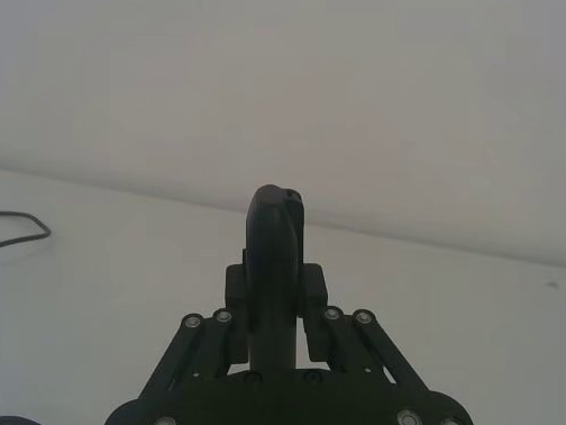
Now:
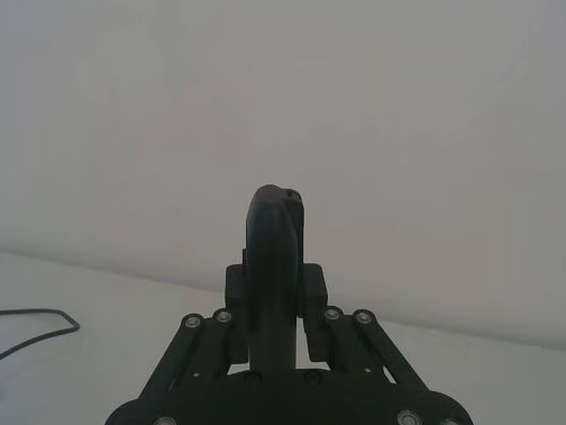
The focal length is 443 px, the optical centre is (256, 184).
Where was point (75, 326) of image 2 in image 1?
[46, 232]
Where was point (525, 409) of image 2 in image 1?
[499, 312]
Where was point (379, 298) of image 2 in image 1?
[360, 212]
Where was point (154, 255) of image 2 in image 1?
[130, 167]
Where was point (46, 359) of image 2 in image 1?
[14, 260]
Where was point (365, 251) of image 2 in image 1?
[349, 162]
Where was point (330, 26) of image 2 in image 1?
out of view
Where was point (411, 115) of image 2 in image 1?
[407, 12]
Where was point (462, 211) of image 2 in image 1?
[452, 120]
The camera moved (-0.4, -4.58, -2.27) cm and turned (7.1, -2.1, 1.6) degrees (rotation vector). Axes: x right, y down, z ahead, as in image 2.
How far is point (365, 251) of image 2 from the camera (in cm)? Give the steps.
Same point in image 1: (349, 162)
Lens distortion: small
Without the rotation = (349, 162) rotated by (-7.1, 2.1, -1.6) degrees = (366, 214)
Shift in y = 214 - 251 = -37 px
Pixels from centre = 214 - 184 = 30 px
Depth = (focal length * move down - pixels from centre * move ahead) / shift = (443 * (-4.58) - 30 * (-2.27)) / (-37) = (-2028.94 - (-68.1)) / (-37) = -1960.84 / (-37) = 53.0 cm
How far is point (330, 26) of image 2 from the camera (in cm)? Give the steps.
Same point in image 1: out of view, so can't triangulate
Estimated depth: about 45.9 cm
